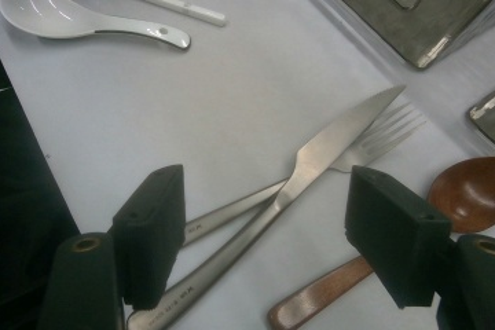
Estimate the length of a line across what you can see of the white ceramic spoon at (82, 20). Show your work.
Real size ≈ 12.4 cm
Opposite edges: (3, 14), (177, 28)
Size in pixels = √((177 − 3)² + (28 − 14)²) = 175 px
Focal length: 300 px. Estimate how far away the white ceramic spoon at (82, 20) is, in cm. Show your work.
Depth = focal length × real size / size in pixels = 300 × 12.4 / 175 = 21.3 cm
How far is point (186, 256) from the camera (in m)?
0.17
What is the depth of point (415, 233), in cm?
6.8
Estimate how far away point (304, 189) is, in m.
0.19
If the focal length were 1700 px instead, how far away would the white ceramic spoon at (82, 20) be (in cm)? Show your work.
Depth = focal length × real size / size in pixels = 1700 × 12.4 / 175 = 120.5 cm
